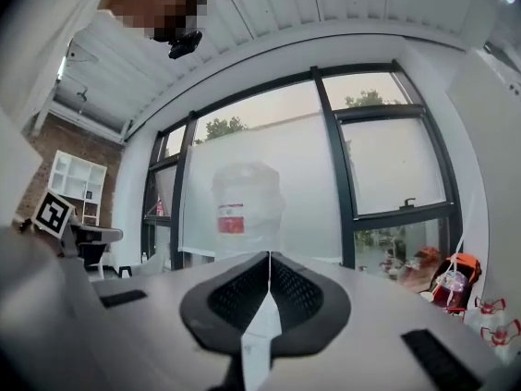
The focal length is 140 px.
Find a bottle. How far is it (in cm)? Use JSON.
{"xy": [246, 202], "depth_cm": 46.5}
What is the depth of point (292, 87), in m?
1.30
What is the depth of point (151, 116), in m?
1.67
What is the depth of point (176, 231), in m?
1.34
